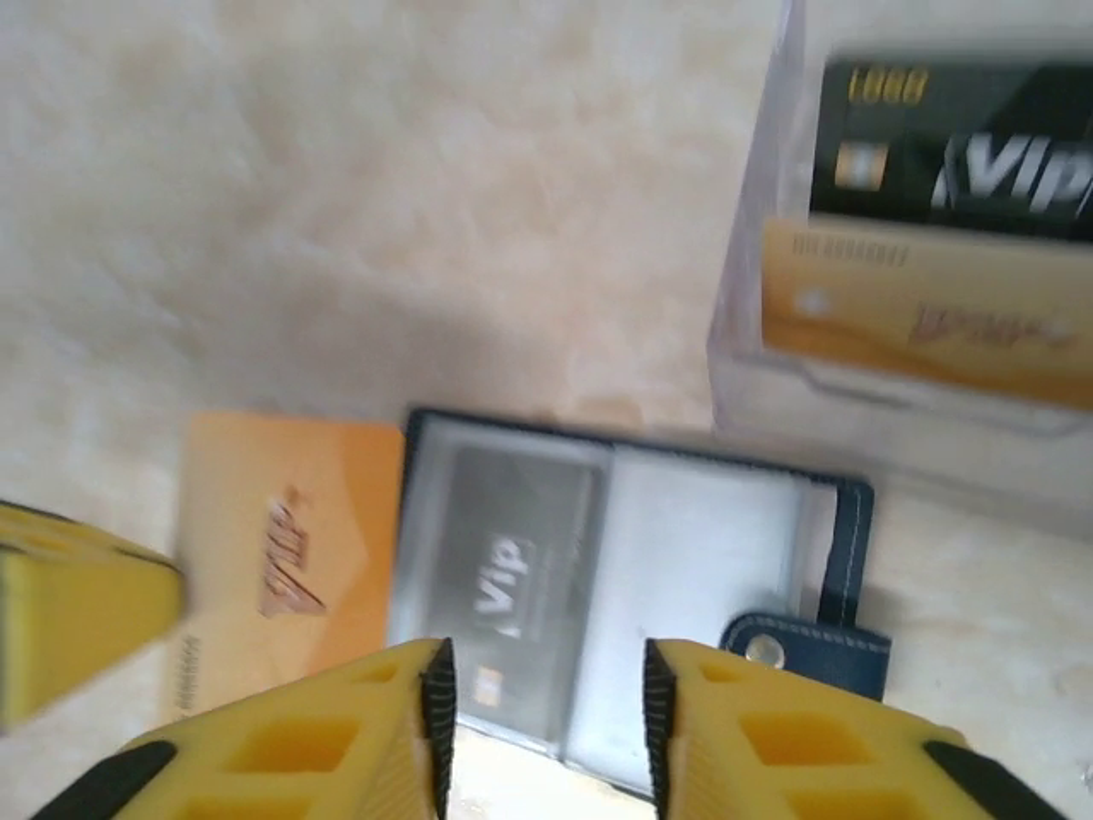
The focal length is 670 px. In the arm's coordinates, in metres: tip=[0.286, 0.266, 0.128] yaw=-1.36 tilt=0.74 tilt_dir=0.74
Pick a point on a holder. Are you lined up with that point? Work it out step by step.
Holder: pixel (718, 581)
Where the gripper would land if lowered vertically: (706, 603)
Offset right in the picture ≈ 0.004 m
Offset up in the picture ≈ 0.006 m
Picture right, in the arm's axes = (cos(yaw), sin(yaw)) = (cos(-1.36), sin(-1.36)) = (0.209, -0.978)
Picture up, in the arm's axes = (-sin(yaw), cos(yaw)) = (0.978, 0.209)
Move = offset right × picture right + offset up × picture up = 0.004 × (0.209, -0.978) + 0.006 × (0.978, 0.209) = (0.007, -0.003) m
Target = tip + move = (0.286, 0.266) + (0.007, -0.003) = (0.293, 0.263) m
Distance to move = √(0.007² + (-0.003)²) = 0.008 m
Lined up (within 0.02 m)? 0.008 < 0.02, so yes
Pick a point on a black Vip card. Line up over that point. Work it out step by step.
Black Vip card: pixel (957, 163)
Where the gripper would land if lowered vertically: (706, 603)
Offset right in the picture ≈ 0.068 m
Offset up in the picture ≈ 0.103 m
Picture right, in the arm's axes = (cos(yaw), sin(yaw)) = (cos(-1.36), sin(-1.36)) = (0.209, -0.978)
Picture up, in the arm's axes = (-sin(yaw), cos(yaw)) = (0.978, 0.209)
Move = offset right × picture right + offset up × picture up = 0.068 × (0.209, -0.978) + 0.103 × (0.978, 0.209) = (0.115, -0.045) m
Target = tip + move = (0.286, 0.266) + (0.115, -0.045) = (0.401, 0.221) m
Distance to move = √(0.115² + (-0.045)²) = 0.123 m
Lined up before moving (within 0.02 m)? 0.123 ≥ 0.02, so no
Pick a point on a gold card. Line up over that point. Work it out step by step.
Gold card: pixel (929, 316)
Where the gripper would land if lowered vertically: (706, 603)
Offset right in the picture ≈ 0.061 m
Offset up in the picture ≈ 0.071 m
Picture right, in the arm's axes = (cos(yaw), sin(yaw)) = (cos(-1.36), sin(-1.36)) = (0.209, -0.978)
Picture up, in the arm's axes = (-sin(yaw), cos(yaw)) = (0.978, 0.209)
Move = offset right × picture right + offset up × picture up = 0.061 × (0.209, -0.978) + 0.071 × (0.978, 0.209) = (0.082, -0.045) m
Target = tip + move = (0.286, 0.266) + (0.082, -0.045) = (0.368, 0.221) m
Distance to move = √(0.082² + (-0.045)²) = 0.094 m
Lined up before moving (within 0.02 m)? 0.094 ≥ 0.02, so no
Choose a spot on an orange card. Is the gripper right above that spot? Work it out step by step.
Orange card: pixel (284, 557)
Where the gripper would land if lowered vertically: (706, 603)
Offset right in the picture ≈ -0.090 m
Offset up in the picture ≈ 0.013 m
Picture right, in the arm's axes = (cos(yaw), sin(yaw)) = (cos(-1.36), sin(-1.36)) = (0.209, -0.978)
Picture up, in the arm's axes = (-sin(yaw), cos(yaw)) = (0.978, 0.209)
Move = offset right × picture right + offset up × picture up = -0.090 × (0.209, -0.978) + 0.013 × (0.978, 0.209) = (-0.006, 0.091) m
Target = tip + move = (0.286, 0.266) + (-0.006, 0.091) = (0.280, 0.357) m
Distance to move = √((-0.006)² + 0.091²) = 0.091 m
Lined up (within 0.02 m)? 0.091 ≥ 0.02, so no
